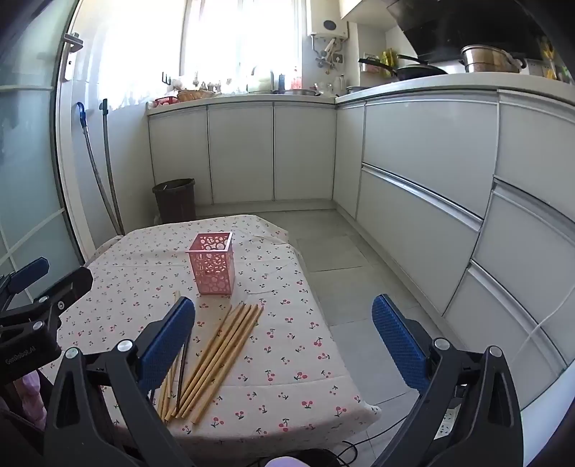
In terms of distance from the camera, does the point at (449, 261) exceed the point at (270, 109)? True or false?
false
Work out how far the point at (180, 412) is from the camera's viewpoint. Measure in cm.
approximately 19.1 centimetres
depth of the point at (388, 79)
Measure in cm.
approximately 126.2 centimetres
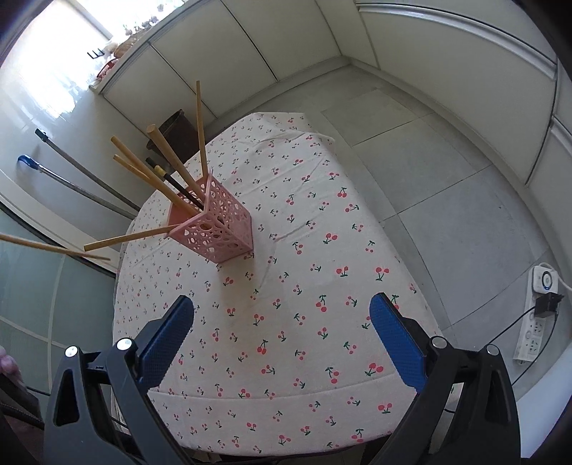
In terms of distance from the camera, does the point at (467, 264) exceed the point at (244, 114)? True or false?
false
Work out how far the point at (342, 188) is from the camera's viewpoint. Measure in cm.
approximately 28.4 centimetres
depth of the point at (201, 291)
Measure in cm.
approximately 32.0 centimetres
